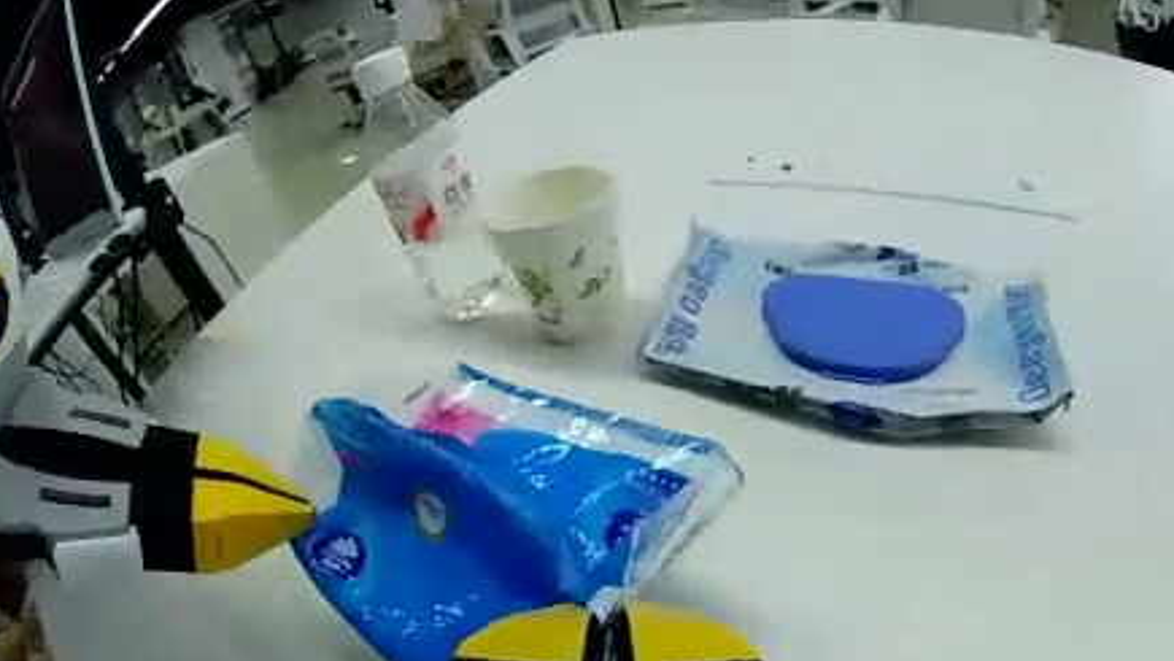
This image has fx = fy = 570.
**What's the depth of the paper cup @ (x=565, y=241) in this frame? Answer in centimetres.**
27.7 centimetres.

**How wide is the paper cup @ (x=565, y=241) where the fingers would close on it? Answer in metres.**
0.060 metres.

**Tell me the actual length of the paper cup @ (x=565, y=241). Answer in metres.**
0.097 metres.

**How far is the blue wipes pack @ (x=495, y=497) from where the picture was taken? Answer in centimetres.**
15.2 centimetres.

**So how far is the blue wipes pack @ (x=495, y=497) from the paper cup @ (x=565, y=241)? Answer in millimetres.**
157 millimetres.

